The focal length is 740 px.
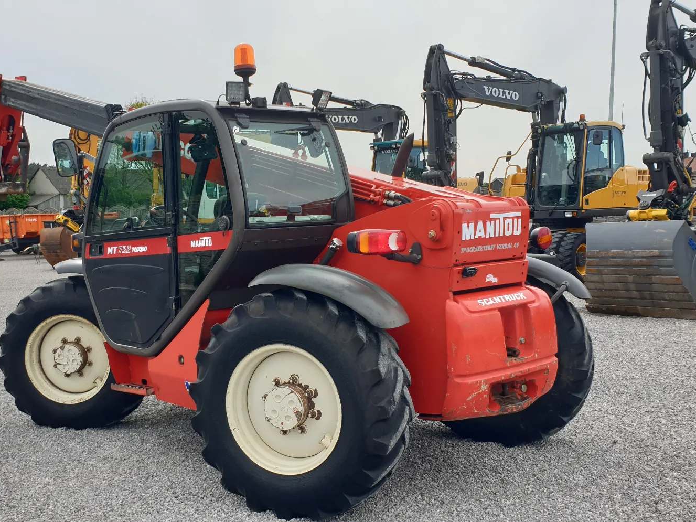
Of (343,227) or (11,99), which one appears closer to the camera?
(343,227)

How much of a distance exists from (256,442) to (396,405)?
0.78 meters

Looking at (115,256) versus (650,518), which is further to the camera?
(115,256)

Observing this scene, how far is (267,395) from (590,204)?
1191 cm

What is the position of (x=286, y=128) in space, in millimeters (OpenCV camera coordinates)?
(-343, -734, 4095)

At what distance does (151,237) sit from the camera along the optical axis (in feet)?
13.6

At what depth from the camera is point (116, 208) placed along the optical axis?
441 cm

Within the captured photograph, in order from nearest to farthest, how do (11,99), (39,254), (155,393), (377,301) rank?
(377,301) → (155,393) → (11,99) → (39,254)

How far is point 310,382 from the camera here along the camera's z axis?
3.39m

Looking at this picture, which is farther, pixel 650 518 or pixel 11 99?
pixel 11 99

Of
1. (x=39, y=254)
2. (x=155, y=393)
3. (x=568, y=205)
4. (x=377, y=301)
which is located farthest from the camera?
(x=39, y=254)

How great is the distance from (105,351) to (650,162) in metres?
9.81

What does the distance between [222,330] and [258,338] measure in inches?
8.7

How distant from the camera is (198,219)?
3.94m

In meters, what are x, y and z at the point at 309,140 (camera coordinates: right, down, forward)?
(-0.22, -0.68, 4.15)

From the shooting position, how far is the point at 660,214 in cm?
1100

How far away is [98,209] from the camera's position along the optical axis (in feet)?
14.8

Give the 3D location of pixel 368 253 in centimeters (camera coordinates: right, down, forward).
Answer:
(9, -4, 337)

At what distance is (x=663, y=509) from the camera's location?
344 cm

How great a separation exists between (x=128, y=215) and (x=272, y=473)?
6.05ft

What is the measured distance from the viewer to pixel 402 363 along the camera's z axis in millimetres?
3289

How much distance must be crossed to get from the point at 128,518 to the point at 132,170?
79.3 inches

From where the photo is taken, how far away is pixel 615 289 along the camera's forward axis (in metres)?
9.19
